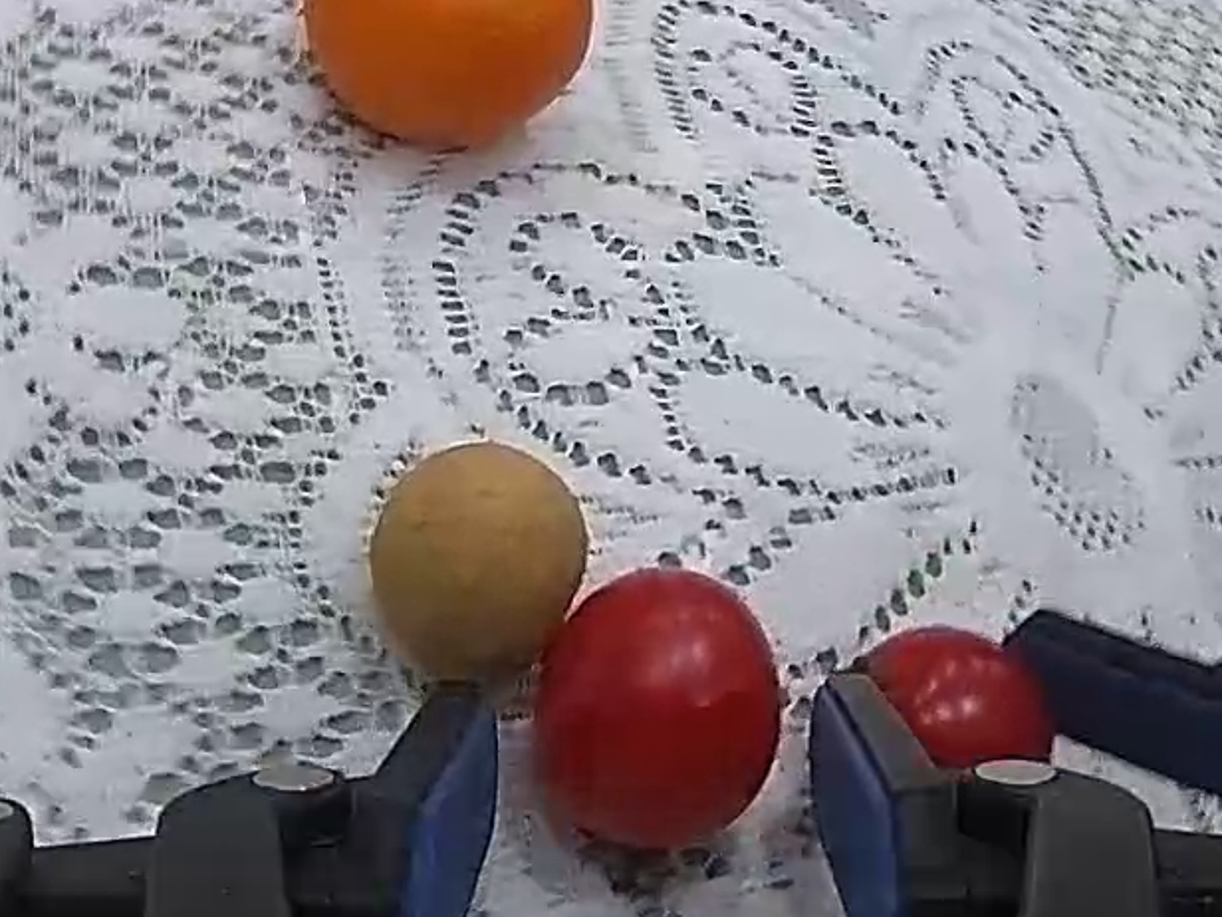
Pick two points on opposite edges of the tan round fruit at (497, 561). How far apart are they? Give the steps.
Physical size ≈ 2.6 cm
Endpoints: (369, 574), (589, 552)
Size in the image = sqrt((589 - 369)^2 + (574 - 552)^2) = 221 px
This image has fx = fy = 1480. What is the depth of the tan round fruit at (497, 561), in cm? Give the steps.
Distance = focal length * physical size / size in the image = 1480 * 2.6 / 221 = 17.4 cm
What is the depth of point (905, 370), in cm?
24.7
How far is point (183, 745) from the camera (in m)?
0.16
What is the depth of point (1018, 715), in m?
0.17
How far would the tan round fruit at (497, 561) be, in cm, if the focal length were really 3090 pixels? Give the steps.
Distance = focal length * physical size / size in the image = 3090 * 2.6 / 221 = 36.4 cm
